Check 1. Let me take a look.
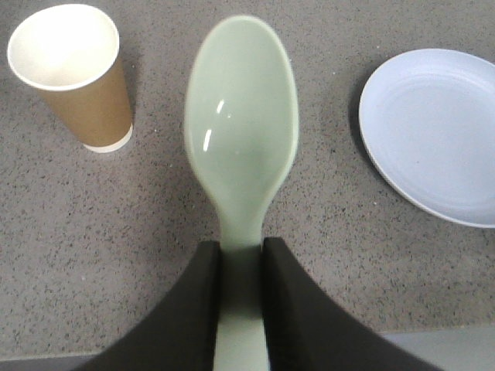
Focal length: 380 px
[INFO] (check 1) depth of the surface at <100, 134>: 0.371 m
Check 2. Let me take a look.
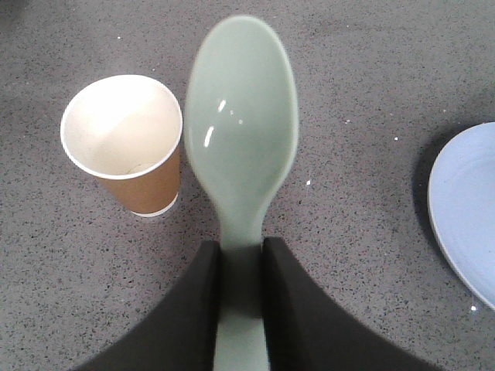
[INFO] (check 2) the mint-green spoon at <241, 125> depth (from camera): 0.142 m
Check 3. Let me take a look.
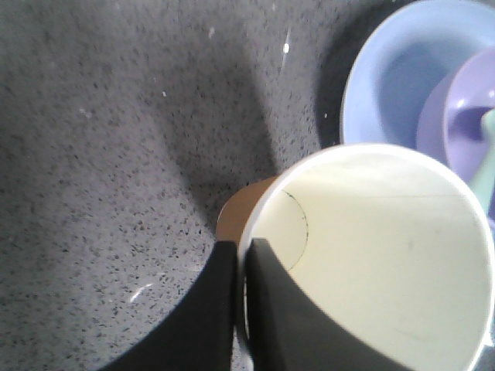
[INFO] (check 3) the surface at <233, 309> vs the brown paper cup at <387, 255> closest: the surface at <233, 309>
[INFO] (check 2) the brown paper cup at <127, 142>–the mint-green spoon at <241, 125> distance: 0.231 m
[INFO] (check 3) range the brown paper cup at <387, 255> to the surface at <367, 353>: 0.106 m
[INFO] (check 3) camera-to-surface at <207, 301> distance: 0.082 m
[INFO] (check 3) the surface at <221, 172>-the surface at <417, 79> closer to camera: the surface at <221, 172>
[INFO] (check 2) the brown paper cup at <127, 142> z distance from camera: 0.349 m
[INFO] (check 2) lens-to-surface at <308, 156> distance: 0.420 m
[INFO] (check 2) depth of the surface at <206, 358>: 0.070 m
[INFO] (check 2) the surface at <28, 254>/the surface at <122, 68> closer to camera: the surface at <28, 254>
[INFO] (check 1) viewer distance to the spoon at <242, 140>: 0.142 m
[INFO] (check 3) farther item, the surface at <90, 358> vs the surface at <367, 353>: the surface at <90, 358>
